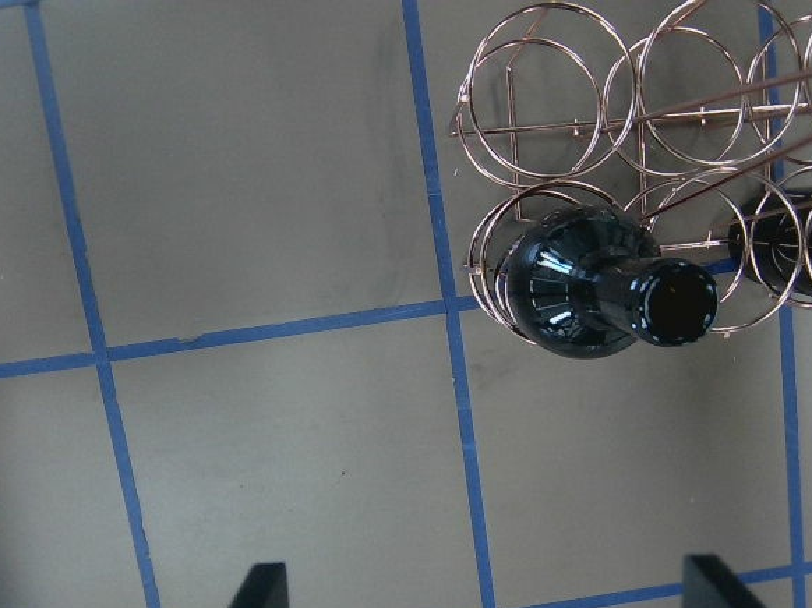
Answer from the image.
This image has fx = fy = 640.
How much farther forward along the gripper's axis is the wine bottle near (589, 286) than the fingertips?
104 mm
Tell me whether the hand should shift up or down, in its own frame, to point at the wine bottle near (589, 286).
up
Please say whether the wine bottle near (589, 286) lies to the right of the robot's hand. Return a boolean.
true
